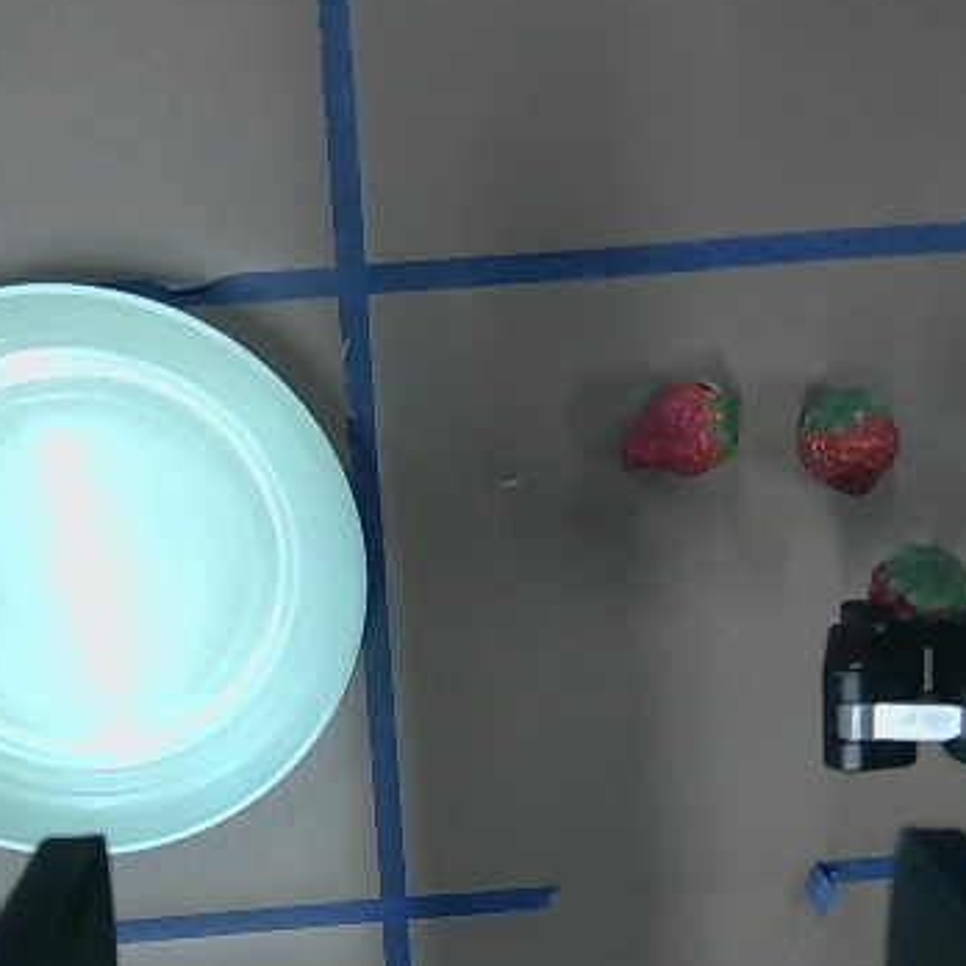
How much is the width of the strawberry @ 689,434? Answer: 0.033 m.
